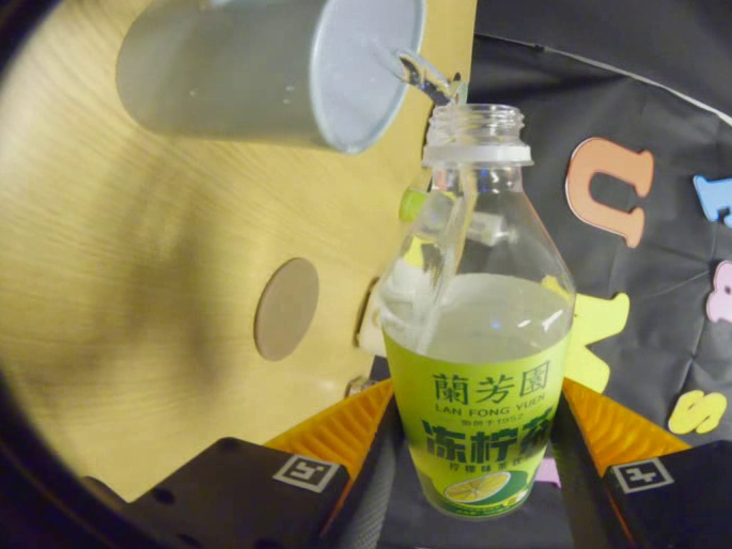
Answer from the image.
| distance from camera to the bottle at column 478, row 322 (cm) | 8.7 |
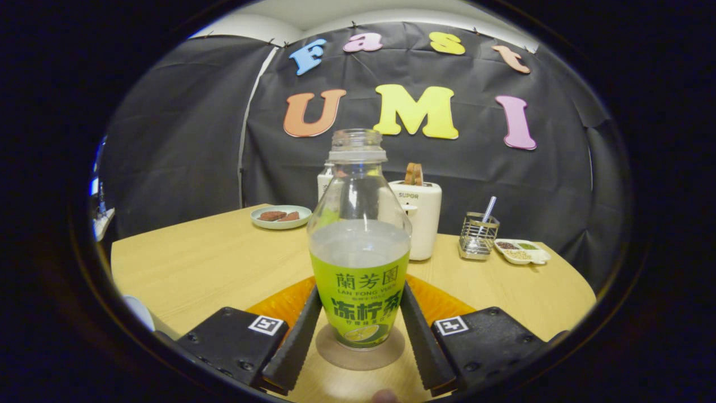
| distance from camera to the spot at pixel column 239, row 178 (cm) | 92.3 |
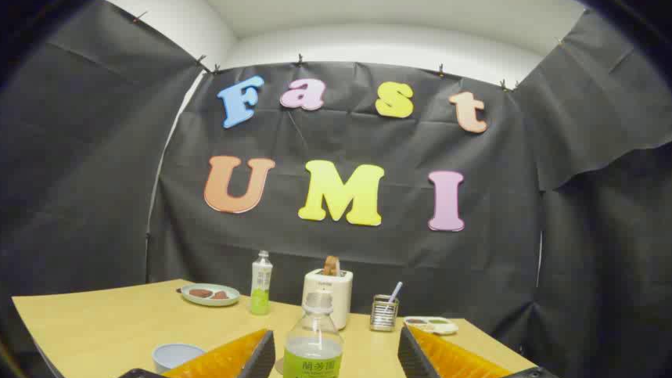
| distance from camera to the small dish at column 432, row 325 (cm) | 53.6 |
